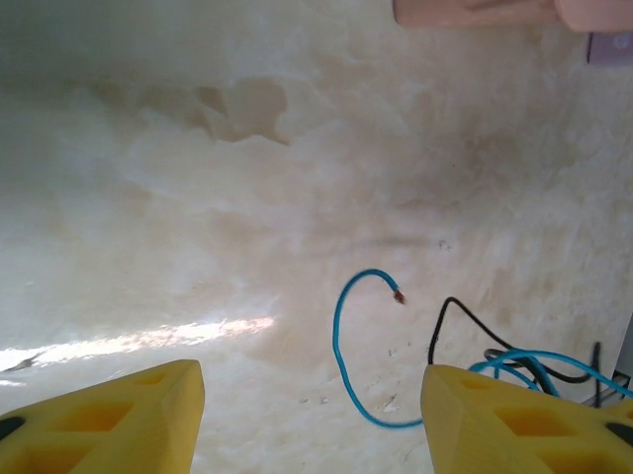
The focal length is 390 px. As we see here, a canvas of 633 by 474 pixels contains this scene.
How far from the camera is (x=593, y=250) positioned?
1.306 feet

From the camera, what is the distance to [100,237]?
143 mm

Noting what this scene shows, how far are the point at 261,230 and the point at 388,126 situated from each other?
0.292 ft

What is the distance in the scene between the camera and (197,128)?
0.153 metres

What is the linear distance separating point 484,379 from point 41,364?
150 mm

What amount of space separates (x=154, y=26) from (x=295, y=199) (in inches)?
3.51

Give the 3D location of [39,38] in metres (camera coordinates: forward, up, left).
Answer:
(0.120, 0.063, 0.084)

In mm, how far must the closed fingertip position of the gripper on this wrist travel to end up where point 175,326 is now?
95

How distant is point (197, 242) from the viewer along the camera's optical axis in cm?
16.4

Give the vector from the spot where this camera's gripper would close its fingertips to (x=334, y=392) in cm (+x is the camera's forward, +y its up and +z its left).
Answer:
(13.9, -5.7, -1.4)

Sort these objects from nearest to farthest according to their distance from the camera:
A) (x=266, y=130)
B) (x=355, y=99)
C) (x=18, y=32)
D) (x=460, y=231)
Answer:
(x=18, y=32), (x=266, y=130), (x=355, y=99), (x=460, y=231)

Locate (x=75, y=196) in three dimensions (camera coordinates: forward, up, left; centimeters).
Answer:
(13.6, 1.6, 8.2)

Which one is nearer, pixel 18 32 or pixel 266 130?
pixel 18 32

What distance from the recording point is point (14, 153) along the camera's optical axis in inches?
4.86

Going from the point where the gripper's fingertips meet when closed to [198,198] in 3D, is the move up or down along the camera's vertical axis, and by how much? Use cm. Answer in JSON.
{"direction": "up", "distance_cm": 5.1}

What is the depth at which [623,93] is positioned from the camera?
0.350 meters

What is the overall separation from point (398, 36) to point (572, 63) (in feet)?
0.600

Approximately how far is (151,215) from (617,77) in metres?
0.400

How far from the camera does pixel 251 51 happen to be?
15.7 centimetres

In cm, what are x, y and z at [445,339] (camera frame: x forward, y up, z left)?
(28.5, -7.3, -10.0)

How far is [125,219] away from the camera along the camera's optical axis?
0.480 feet

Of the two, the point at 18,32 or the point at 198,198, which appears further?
the point at 198,198

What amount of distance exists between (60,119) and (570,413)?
0.520 feet

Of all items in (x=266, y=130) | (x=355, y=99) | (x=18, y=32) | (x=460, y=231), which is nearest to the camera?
(x=18, y=32)

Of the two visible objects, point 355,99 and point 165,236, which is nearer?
point 165,236

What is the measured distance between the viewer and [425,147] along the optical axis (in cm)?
22.6

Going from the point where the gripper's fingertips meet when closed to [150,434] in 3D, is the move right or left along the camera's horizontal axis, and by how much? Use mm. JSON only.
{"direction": "left", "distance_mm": 29}
